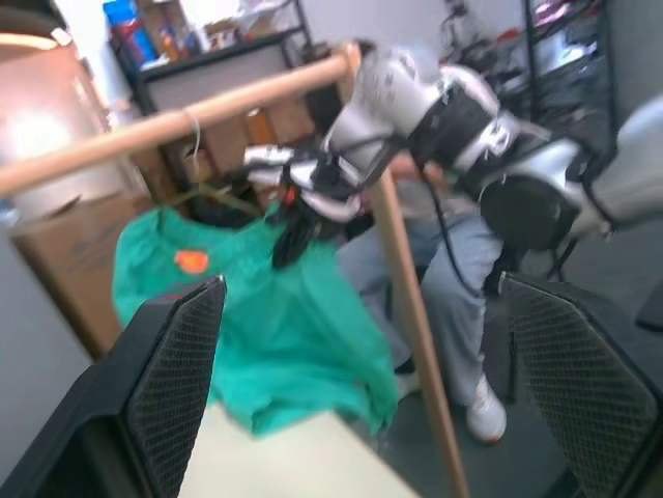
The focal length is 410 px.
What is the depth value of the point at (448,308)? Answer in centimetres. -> ~104.5 cm
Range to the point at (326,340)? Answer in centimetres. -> ~44.6 cm
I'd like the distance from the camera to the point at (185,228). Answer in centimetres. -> ~47.4 cm
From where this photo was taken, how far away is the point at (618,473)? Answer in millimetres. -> ~67 mm
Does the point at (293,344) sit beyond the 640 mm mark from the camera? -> no
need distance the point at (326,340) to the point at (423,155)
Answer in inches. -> ~8.7 in
